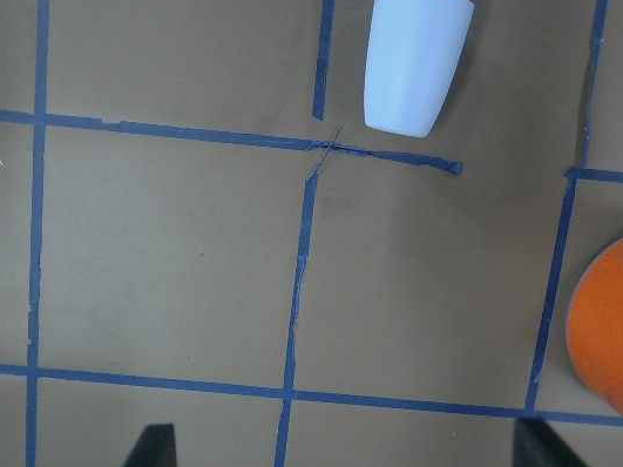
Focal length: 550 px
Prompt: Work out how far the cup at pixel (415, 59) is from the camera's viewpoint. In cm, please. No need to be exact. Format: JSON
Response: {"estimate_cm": 42}

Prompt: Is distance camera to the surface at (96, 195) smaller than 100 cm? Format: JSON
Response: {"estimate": true}

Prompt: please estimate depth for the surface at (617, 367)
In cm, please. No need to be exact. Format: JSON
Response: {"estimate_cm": 43}

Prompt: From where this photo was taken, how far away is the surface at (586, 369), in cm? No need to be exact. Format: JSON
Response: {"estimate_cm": 49}

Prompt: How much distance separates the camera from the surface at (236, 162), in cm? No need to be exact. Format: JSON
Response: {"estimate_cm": 49}

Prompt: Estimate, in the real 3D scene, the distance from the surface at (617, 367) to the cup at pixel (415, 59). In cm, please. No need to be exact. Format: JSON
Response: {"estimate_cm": 29}

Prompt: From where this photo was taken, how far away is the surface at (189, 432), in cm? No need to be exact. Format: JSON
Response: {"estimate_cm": 53}

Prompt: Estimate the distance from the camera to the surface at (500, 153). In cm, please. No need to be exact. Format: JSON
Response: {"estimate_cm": 50}

